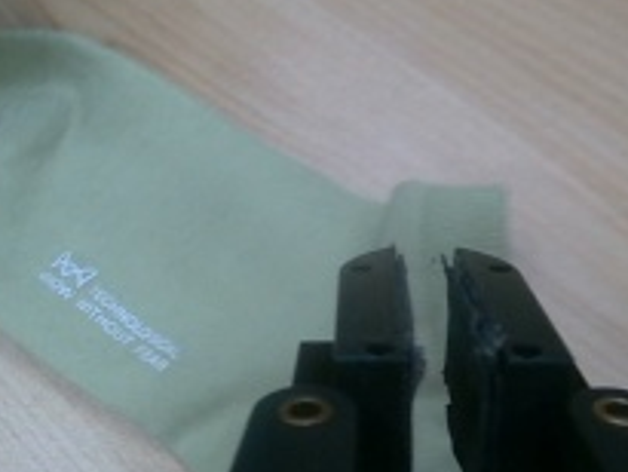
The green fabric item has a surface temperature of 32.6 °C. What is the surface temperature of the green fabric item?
32.6 °C
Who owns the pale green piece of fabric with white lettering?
The photo doesn't show who owns it, so I can't tell.
Check which of point <154, 124> and point <124, 360> is farther from the camera.
Point <154, 124>
Please determine whether point <255, 445> is closer to the camera than point <412, 130>.
Yes
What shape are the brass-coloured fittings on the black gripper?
They are round, like small rings.
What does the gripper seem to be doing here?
It seems to be reaching for the end of a green cloth item, perhaps to grasp or fold it.
How far away from the viewer does point <304, 449> sit?
0.063 metres
